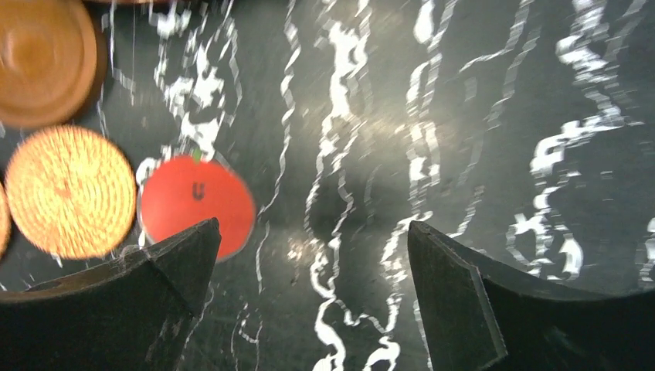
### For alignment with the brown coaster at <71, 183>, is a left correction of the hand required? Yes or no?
Yes.

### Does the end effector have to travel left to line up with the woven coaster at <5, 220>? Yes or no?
Yes.

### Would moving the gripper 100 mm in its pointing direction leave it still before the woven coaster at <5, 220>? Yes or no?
No.

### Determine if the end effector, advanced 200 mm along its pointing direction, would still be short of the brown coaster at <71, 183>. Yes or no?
No.

